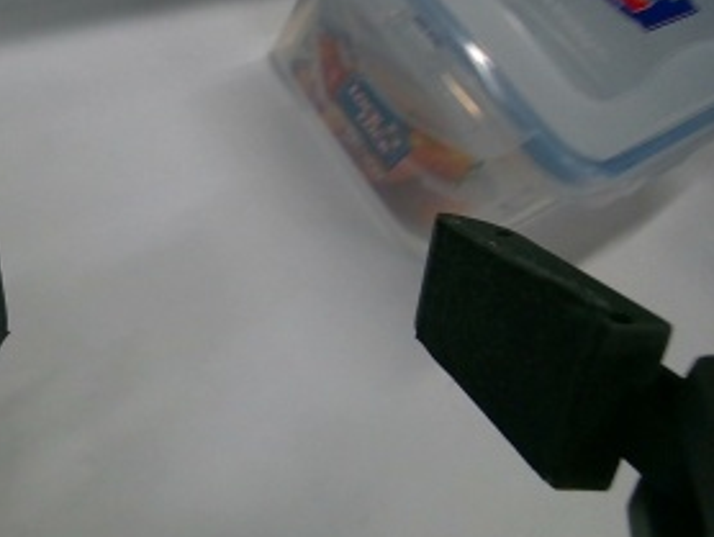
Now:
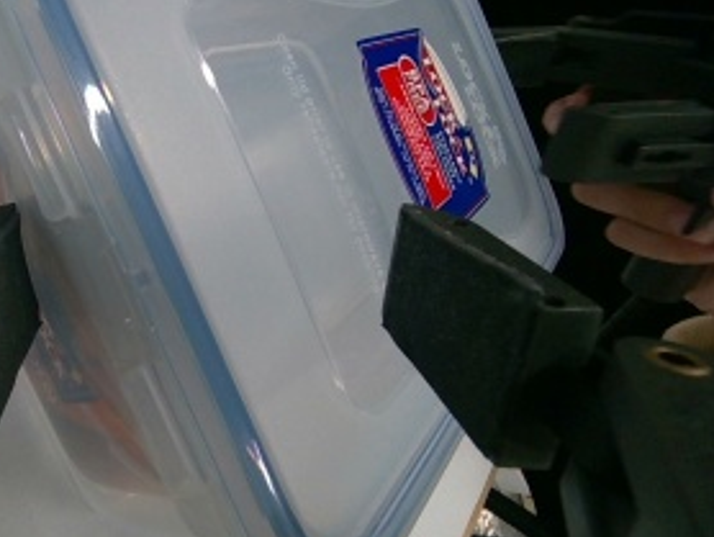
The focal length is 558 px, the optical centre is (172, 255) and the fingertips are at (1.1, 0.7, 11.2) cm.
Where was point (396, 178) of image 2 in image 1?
out of view
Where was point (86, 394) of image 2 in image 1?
[405, 150]
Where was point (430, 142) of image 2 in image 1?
out of view
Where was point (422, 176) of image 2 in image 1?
out of view
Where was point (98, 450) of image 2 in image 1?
[413, 193]
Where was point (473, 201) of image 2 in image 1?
[677, 12]
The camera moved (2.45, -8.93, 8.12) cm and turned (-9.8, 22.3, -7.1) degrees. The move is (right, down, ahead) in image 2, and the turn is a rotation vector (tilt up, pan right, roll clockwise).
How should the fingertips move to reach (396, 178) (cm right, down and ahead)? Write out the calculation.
In image 1: out of view, so can't triangulate
Depth by eye ≈ 12.4 cm
Right of the camera = (x - centre x) × depth / focal length = (396 - 172) × 12.4 / 558 = 5.0 cm
Down from the camera = (y - centre y) × depth / focal length = (178 - 255) × 12.4 / 558 = -1.7 cm
Offset = (right, down, depth) - fingertips = (5.0, -1.7, 12.4) - (1.1, 0.7, 11.2) = (3.9, -2.4, 1.2) cm
If I closed now, would that point be between the fingertips? no
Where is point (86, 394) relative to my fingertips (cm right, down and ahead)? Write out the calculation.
In image 1: (405, 150)
Lens distortion: small
With the camera's turn undone = (405, 150) rotated by (9.8, -22.3, 7.1) degrees = (196, 75)
Disparity in y = 75 - 394 = -319 px
Pixels from centre = 75 - 255 = -180 px
Depth = (focal length × move down - pixels from centre × move ahead) / disparity = (558 × (-8.93) - (-180) × 8.12) / (-319) = (-4982.94 - (-1461.6)) / (-319) = -3521.34 / (-319) = 11.0 cm
Right of the camera = (x - centre x) × depth / focal length = (86 - 172) × 11.0 / 558 = -1.7 cm
Down from the camera = (y - centre y) × depth / focal length = (394 - 255) × 11.0 / 558 = 2.7 cm
Offset = (right, down, depth) - fingertips = (-1.7, 2.7, 11.0) - (1.1, 0.7, 11.2) = (-2.8, 2.0, -0.2) cm
If I closed now, would that point be between the fingertips? no
